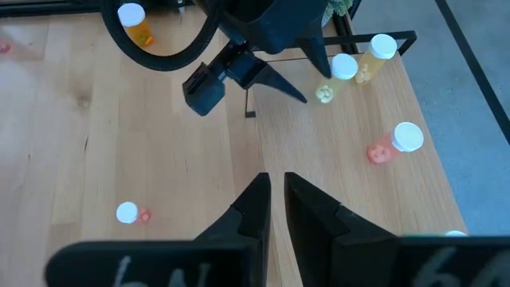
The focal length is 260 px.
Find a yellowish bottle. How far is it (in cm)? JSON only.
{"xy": [381, 51], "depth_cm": 26.2}
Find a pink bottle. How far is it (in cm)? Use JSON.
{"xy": [402, 140], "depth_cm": 22.6}
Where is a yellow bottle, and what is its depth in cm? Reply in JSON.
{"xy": [130, 12], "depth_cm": 43.9}
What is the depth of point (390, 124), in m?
0.30
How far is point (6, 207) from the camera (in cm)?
38.9
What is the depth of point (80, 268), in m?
0.03
